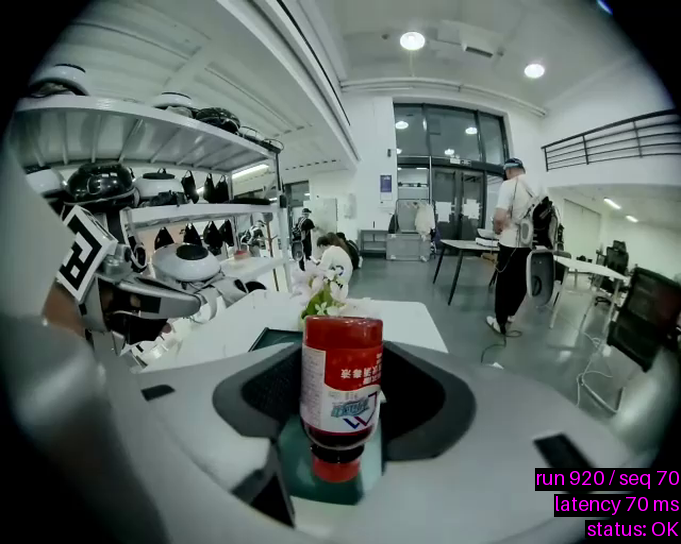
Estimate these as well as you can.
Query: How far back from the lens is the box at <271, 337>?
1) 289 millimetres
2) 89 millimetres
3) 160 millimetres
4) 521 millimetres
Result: 1
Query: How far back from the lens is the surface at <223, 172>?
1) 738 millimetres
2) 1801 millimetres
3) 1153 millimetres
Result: 3
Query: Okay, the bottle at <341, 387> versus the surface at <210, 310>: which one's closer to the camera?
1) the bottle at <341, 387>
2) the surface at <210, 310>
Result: 1
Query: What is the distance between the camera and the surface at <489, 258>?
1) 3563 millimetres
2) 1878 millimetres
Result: 1
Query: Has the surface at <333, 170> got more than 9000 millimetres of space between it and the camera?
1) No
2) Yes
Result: 1
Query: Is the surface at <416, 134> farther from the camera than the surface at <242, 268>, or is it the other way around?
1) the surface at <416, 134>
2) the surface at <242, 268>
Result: 1
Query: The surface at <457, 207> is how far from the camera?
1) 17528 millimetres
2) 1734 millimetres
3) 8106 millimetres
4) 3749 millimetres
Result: 4
